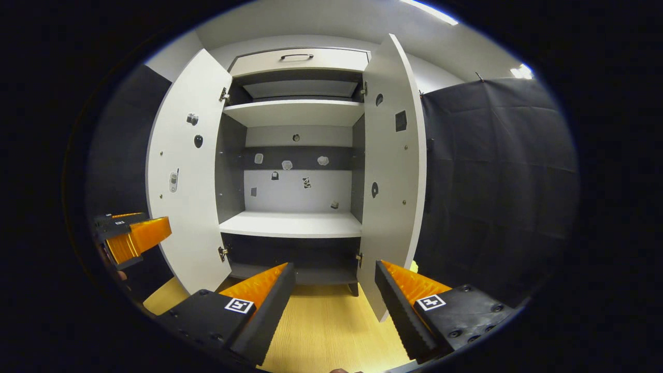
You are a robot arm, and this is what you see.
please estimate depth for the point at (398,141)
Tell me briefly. Roughly 255 millimeters from the viewpoint.
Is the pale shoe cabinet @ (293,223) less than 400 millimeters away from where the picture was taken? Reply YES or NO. NO
